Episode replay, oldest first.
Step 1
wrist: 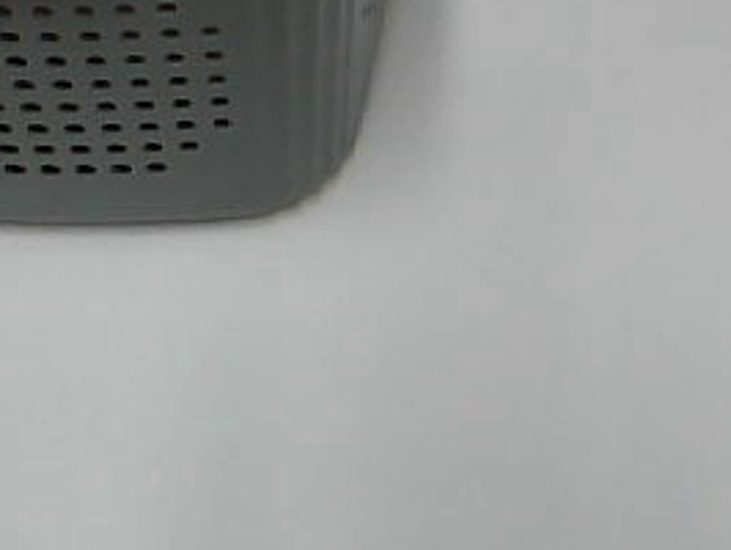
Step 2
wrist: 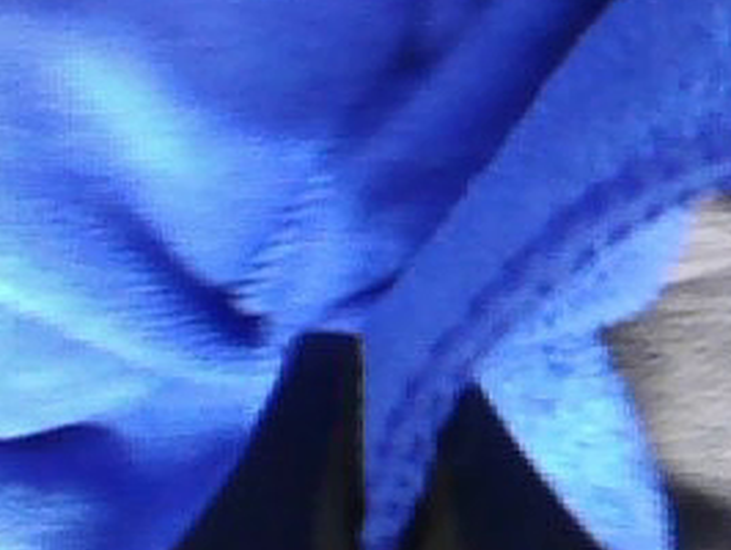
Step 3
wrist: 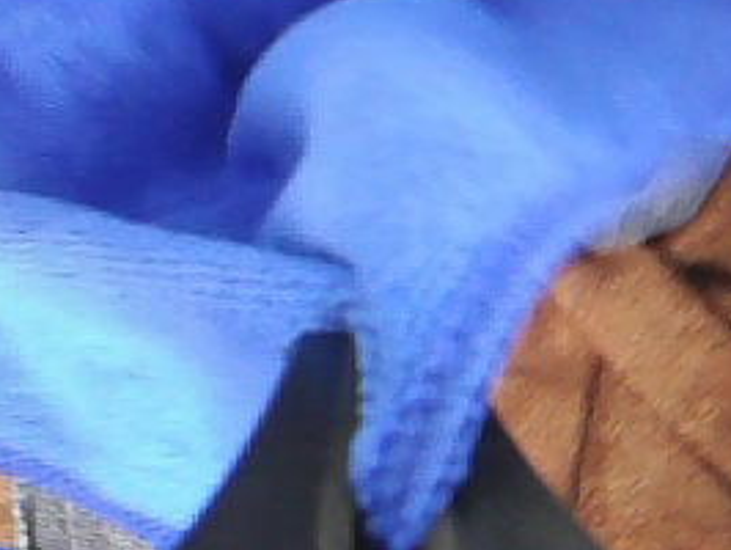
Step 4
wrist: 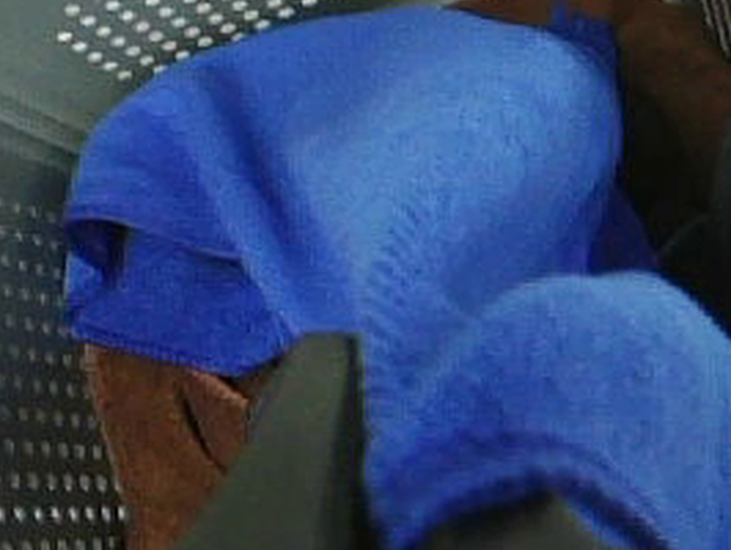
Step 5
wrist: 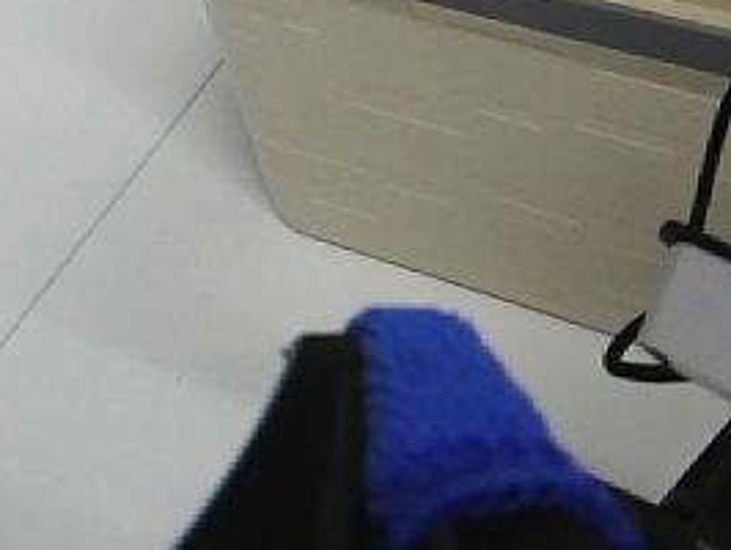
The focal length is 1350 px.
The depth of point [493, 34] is 0.479 metres.
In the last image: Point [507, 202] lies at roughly 0.563 metres from the camera.
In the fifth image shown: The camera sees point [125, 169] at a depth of 0.701 metres.
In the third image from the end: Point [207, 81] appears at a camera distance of 0.260 metres.
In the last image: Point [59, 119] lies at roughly 0.727 metres from the camera.
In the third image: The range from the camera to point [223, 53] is 0.259 metres.
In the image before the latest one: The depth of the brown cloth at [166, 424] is 0.458 metres.
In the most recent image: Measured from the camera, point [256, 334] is 0.633 metres away.
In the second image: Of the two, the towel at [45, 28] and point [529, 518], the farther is the towel at [45, 28].
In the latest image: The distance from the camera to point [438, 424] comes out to 0.100 metres.
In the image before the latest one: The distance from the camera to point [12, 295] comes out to 0.453 metres.
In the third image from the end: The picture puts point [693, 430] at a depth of 0.283 metres.
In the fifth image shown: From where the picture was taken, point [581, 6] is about 0.450 metres away.
